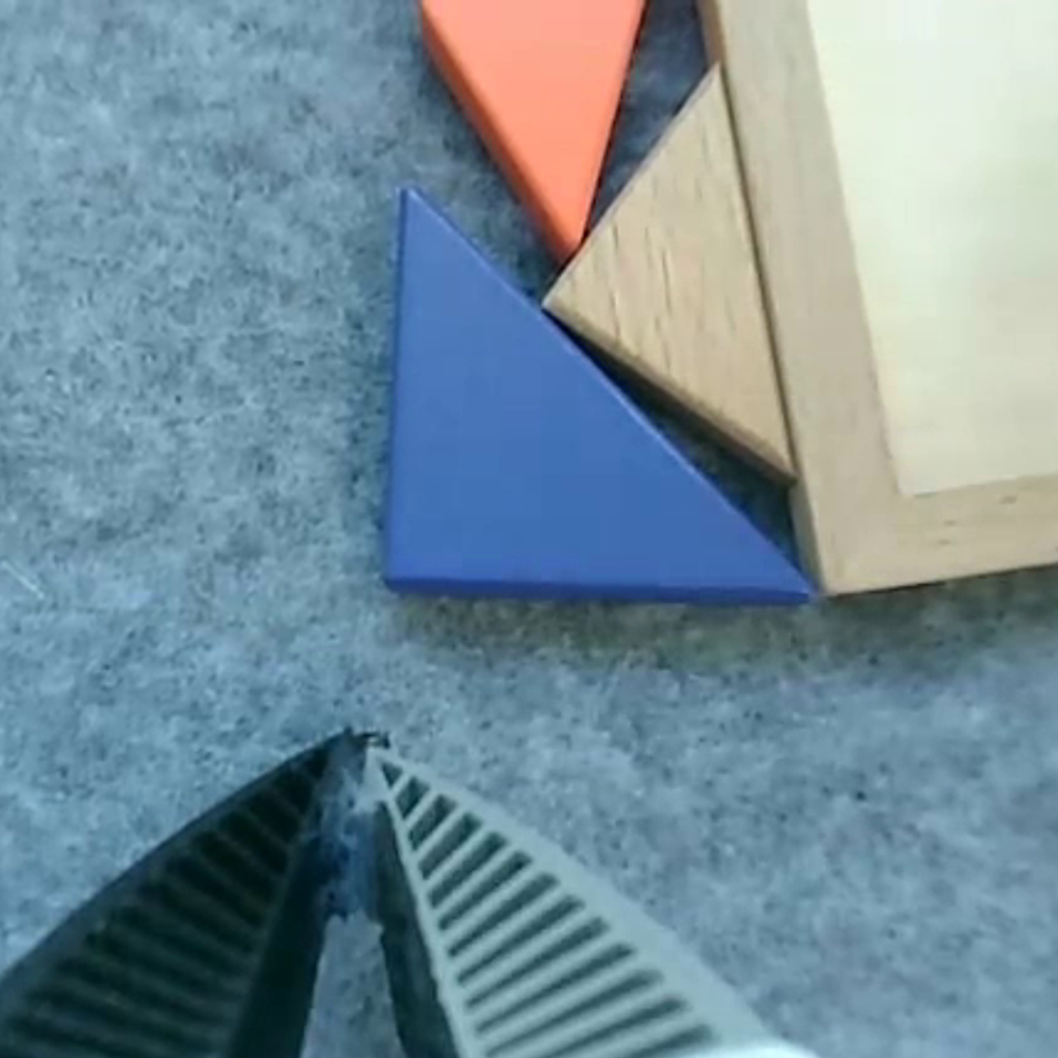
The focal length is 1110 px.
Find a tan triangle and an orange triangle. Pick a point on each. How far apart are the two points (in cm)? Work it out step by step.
Tan triangle: at (661, 290), depth ≈ 12.0 cm
Orange triangle: at (535, 67), depth ≈ 12.2 cm
Difference across the image ≈ 2.8 cm
Depth difference = 12.2 - 12.0 = 0.2 cm
Straight-line distance = √(difference across the image² + depth difference²) = √(2.8² + 0.2²) = 2.8 cm
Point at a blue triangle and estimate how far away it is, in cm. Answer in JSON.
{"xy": [535, 488], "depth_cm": 12.0}
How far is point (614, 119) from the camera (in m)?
0.124
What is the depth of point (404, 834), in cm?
10.6
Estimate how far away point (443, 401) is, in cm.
12.1
